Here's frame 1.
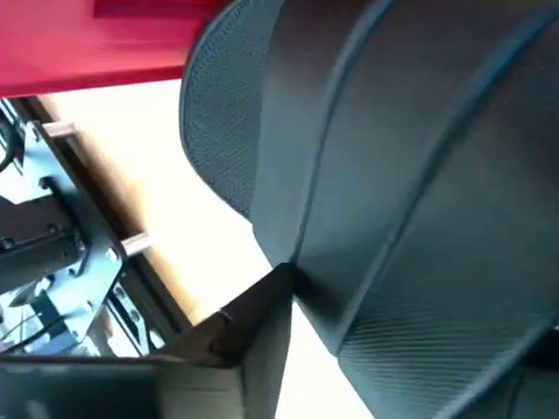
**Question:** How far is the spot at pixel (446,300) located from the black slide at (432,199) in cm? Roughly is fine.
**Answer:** 2

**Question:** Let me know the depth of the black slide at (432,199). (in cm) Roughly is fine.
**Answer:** 7

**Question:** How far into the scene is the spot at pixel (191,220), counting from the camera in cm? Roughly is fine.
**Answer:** 25

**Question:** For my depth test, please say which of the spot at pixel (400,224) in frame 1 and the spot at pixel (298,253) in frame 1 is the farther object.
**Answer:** spot at pixel (298,253) in frame 1

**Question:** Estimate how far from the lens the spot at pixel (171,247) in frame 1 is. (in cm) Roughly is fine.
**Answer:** 28

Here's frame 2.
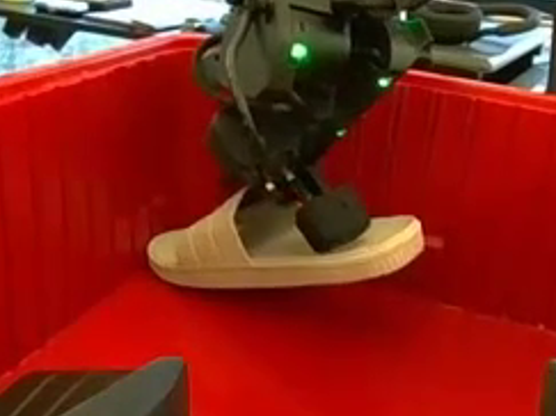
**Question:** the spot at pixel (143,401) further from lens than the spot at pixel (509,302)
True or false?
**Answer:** False.

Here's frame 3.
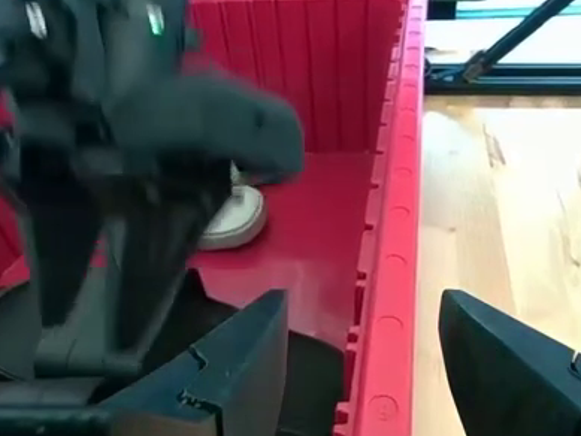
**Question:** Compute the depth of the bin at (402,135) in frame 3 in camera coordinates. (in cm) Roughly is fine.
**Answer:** 28

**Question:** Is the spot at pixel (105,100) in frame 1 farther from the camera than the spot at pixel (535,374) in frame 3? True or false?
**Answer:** True.

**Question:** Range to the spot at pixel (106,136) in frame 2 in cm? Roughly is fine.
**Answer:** 57

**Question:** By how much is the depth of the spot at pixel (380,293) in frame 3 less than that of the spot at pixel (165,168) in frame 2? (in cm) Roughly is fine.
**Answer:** 48

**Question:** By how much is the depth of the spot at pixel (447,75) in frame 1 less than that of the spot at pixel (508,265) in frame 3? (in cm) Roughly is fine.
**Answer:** 40

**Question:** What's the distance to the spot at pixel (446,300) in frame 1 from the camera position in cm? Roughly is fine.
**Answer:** 7

